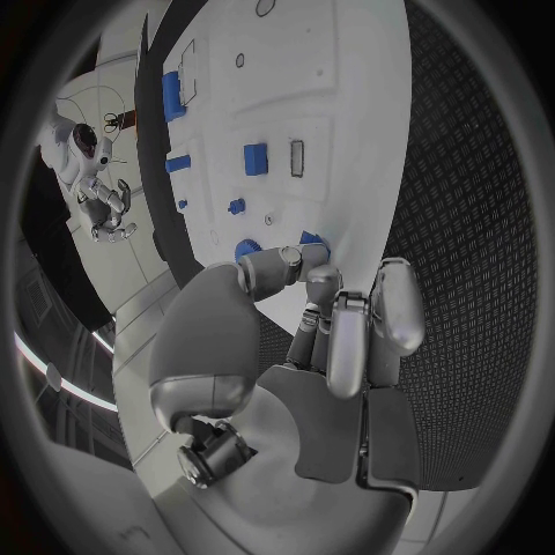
How far does the surface at (x=157, y=147) lie from the point of view of this shot?
A) 264 mm
B) 123 mm
Answer: A
Tell me if the surface at (x=291, y=301) is nearer to the camera than 86 mm.
A) No
B) Yes
Answer: A
Distance from camera: which is greater, the surface at (x=324, y=121) or the surface at (x=244, y=185)?
A) the surface at (x=324, y=121)
B) the surface at (x=244, y=185)
Answer: B
How far from the camera would you say the surface at (x=206, y=238) is?
A) 274 mm
B) 551 mm
C) 388 mm
D) 193 mm
Answer: A
Please report the distance between the lens and the surface at (x=163, y=190).
A) 375 mm
B) 777 mm
Answer: A
What is the true 3D distance from the surface at (x=157, y=147) to the surface at (x=244, y=185)?
A) 609 mm
B) 339 mm
Answer: B
Roughly how far is the surface at (x=324, y=121) from the surface at (x=212, y=219) in the actual scene?
A) 199 mm
B) 430 mm
Answer: A
